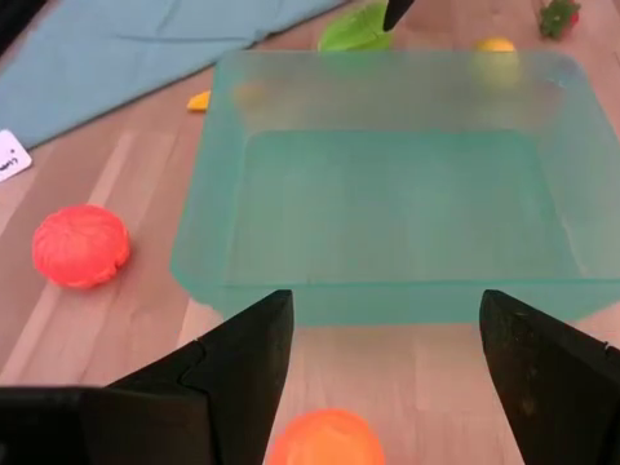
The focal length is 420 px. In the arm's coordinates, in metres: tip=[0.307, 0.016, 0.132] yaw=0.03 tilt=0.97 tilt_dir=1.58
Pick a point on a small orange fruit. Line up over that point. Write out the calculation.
Small orange fruit: pixel (328, 437)
Where the gripper would land: (366, 424)
Gap right in the image ≈ -0.018 m
Gap up in the image ≈ -0.013 m
Image right, in the arm's axes = (cos(yaw), sin(yaw)) = (cos(0.03), sin(0.03)) = (1.000, 0.030)
Image up, in the arm's axes = (-sin(yaw), cos(yaw)) = (-0.030, 1.000)
Move = gap right * image right + gap up * image up = -0.018 * (1.000, 0.030) + (-0.013) * (-0.030, 1.000) = (-0.018, -0.014) m
Goal = tip + move = (0.307, 0.016) + (-0.018, -0.014) = (0.289, 0.002) m
Distance to move = sqrt((-0.018)^2 + (-0.014)^2) = 0.023 m
Already lined up (within 0.02 m)? 0.023 >= 0.02, so no
